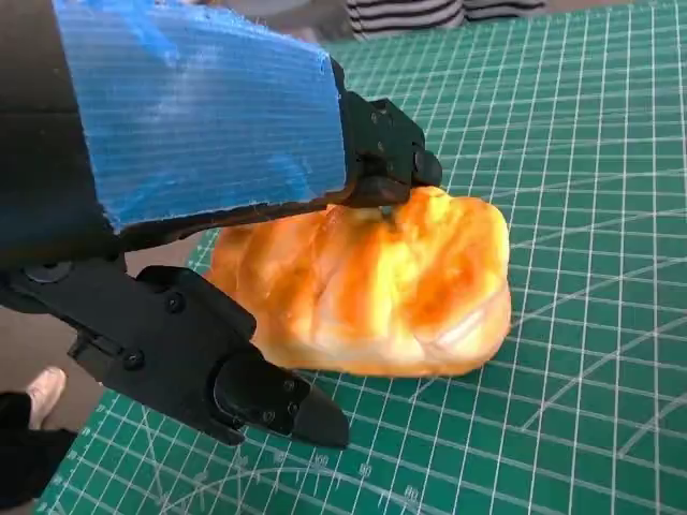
Looking at the surface at (309,460) and the surface at (547,222), the one further back is the surface at (547,222).
In the real scene, the surface at (547,222) and the surface at (473,390) are separated by 7.5 centimetres, point to point.
The surface at (568,201) sits deeper in the scene than the surface at (565,333), by 2.8 centimetres.
Between the surface at (568,201) and the surface at (375,446), the distance is 12.2 centimetres.
The surface at (375,446) is at a depth of 14.1 centimetres.
Measured from the camera, the surface at (652,368) is 12.7 centimetres away.
In camera coordinates, the surface at (473,390) has a depth of 14.1 centimetres.
